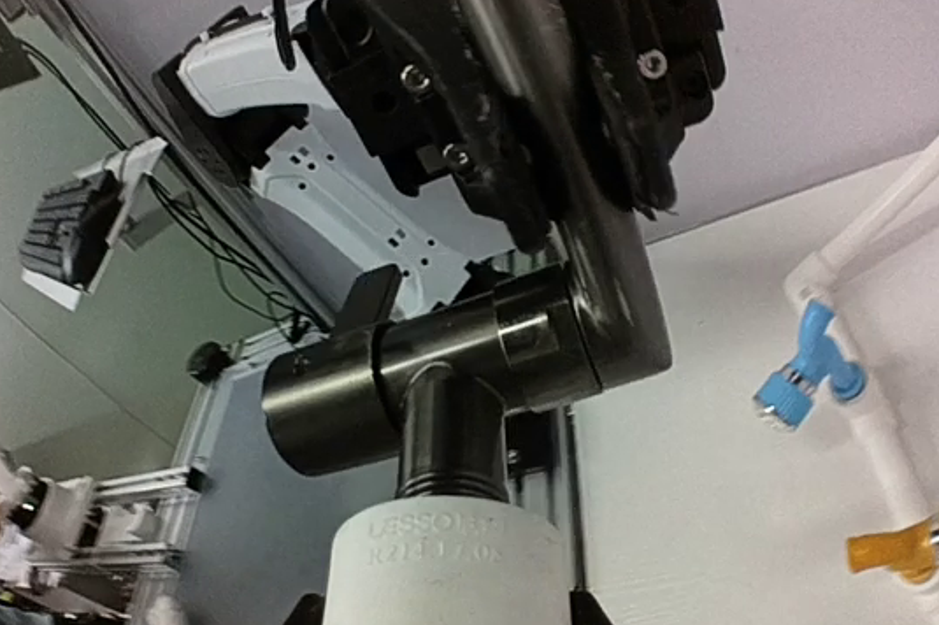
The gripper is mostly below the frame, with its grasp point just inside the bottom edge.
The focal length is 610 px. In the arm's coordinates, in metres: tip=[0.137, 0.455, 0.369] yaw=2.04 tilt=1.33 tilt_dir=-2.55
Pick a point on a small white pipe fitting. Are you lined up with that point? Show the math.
Small white pipe fitting: at (448, 611)
Going straight down, the gripper lands at: (462, 616)
Error right in the image ≈ 0.011 m (measured parallel to the ground, though from here the point appears left of the landing spot)
Error up in the image ≈ -0.009 m
Image right, in the arm's axes = (cos(yaw), sin(yaw)) = (cos(2.04), sin(2.04)) = (-0.452, 0.892)
Image up, in the arm's axes = (-sin(yaw), cos(yaw)) = (-0.892, -0.452)
Move = error right * image right + error up * image up = 0.011 * (-0.452, 0.892) + (-0.009) * (-0.892, -0.452) = (0.003, 0.014) m
New position = tip + move = (0.137, 0.455) + (0.003, 0.014) = (0.140, 0.469) m
Distance to move = sqrt(0.003^2 + 0.014^2) = 0.014 m
Lined up (within 0.02 m)? 0.014 < 0.02, so yes
